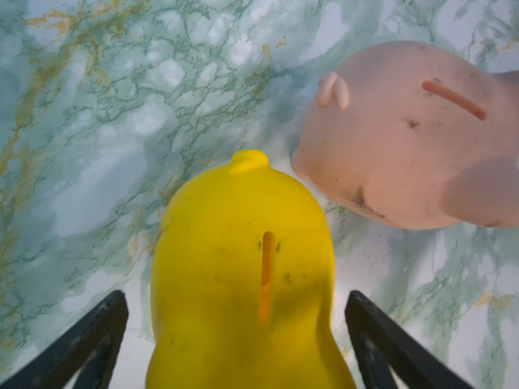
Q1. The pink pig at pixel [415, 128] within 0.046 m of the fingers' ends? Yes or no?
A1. no

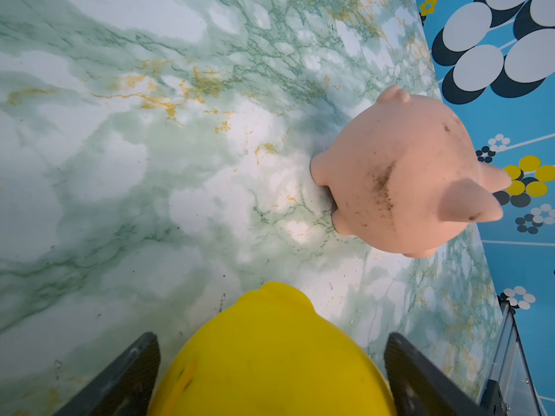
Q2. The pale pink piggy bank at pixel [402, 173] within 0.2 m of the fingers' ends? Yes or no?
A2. yes

